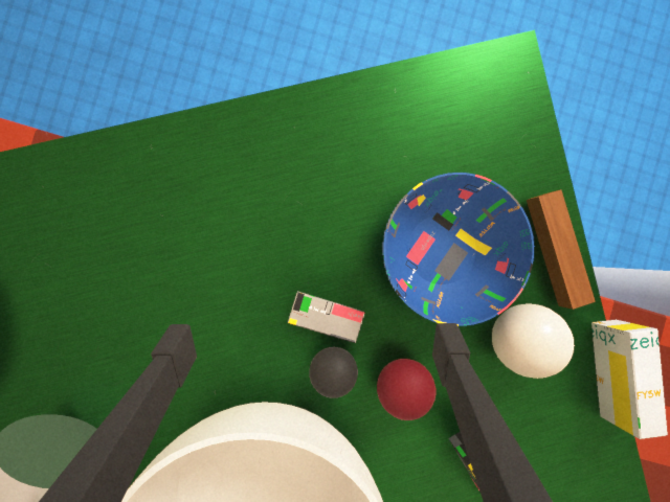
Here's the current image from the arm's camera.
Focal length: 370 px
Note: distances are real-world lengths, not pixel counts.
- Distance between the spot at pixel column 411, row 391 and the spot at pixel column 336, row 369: 5 cm
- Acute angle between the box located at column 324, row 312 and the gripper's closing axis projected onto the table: 18 degrees
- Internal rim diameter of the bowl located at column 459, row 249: 10 cm
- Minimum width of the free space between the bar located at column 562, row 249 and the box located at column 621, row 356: 2 cm
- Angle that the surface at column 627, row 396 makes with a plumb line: 0 degrees
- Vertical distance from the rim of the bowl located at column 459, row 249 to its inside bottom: 4 cm
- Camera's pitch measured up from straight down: 3 degrees
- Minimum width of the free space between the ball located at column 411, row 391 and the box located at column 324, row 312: 3 cm
